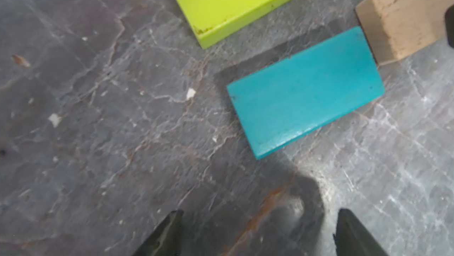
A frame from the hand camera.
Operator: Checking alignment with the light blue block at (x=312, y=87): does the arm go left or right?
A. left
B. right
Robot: B
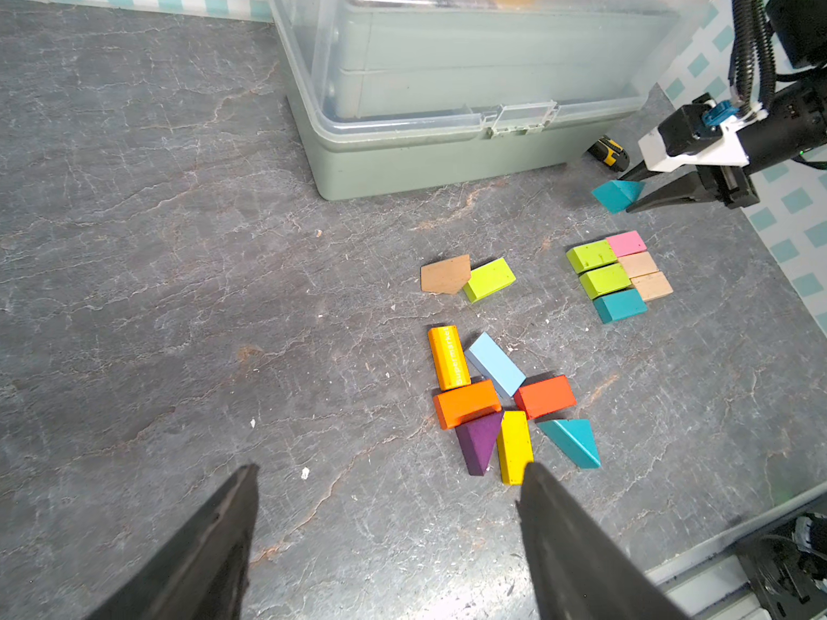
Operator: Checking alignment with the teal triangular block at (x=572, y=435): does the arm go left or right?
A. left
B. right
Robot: B
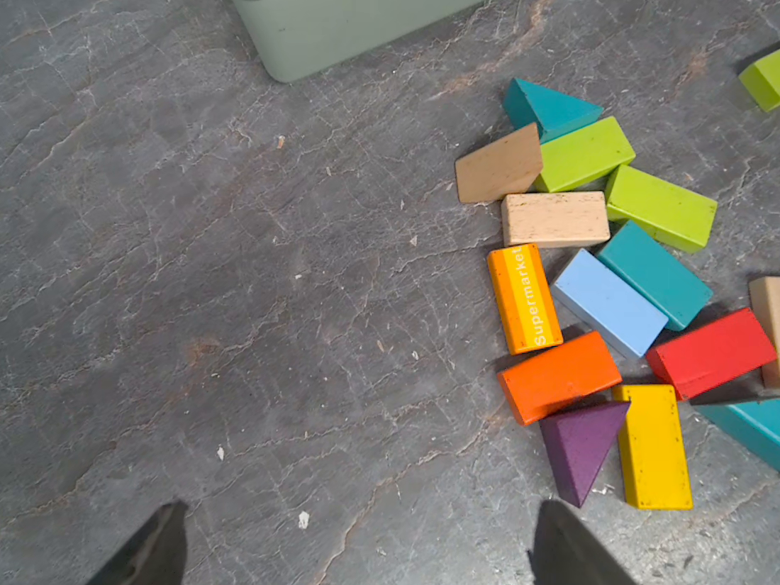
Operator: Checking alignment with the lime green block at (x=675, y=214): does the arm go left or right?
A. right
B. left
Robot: A
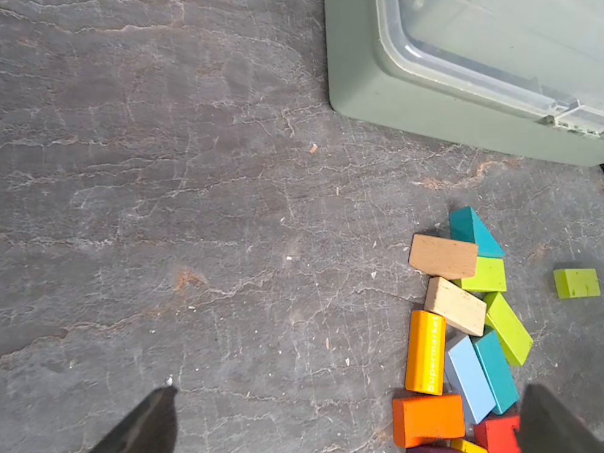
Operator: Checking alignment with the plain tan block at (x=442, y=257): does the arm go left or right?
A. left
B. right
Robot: B
